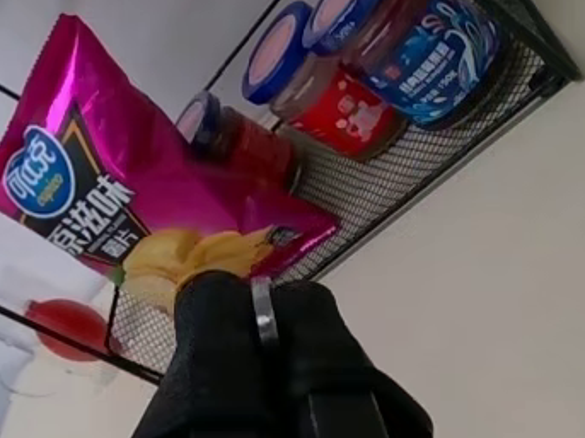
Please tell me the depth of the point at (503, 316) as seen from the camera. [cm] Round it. 27cm, roughly.
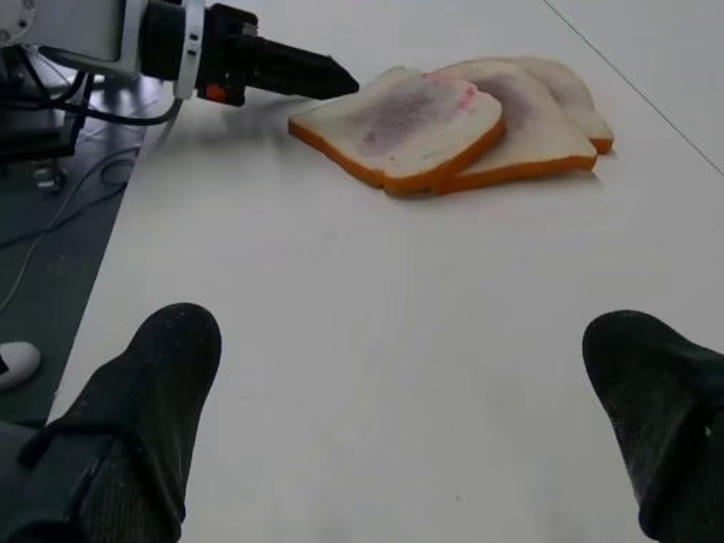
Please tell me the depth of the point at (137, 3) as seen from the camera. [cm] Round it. 36cm, roughly.
